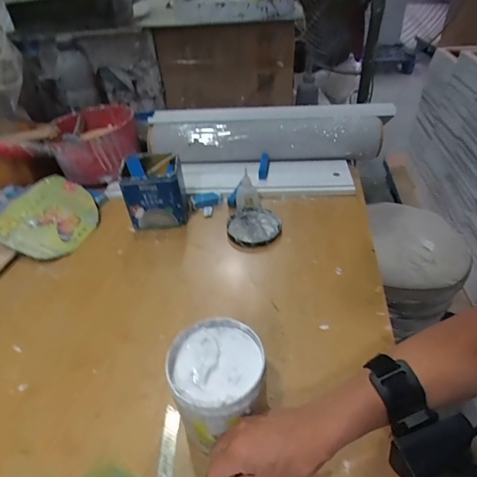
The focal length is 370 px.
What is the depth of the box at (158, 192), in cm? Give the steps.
Edge pixels: (153, 155), (153, 228)
Real size ≈ 13.9 cm
Apparent size = 228 - 155 = 73 px
Distance from the camera = focal length · real size / apparent size = 370 · 13.9 / 73 = 70.5 cm
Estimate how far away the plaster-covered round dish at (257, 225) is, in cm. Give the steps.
Edge pixels: (226, 227), (282, 227)
Real size ≈ 10.1 cm
Apparent size = 282 - 226 = 56 px
Distance from the camera = focal length · real size / apparent size = 370 · 10.1 / 56 = 66.7 cm
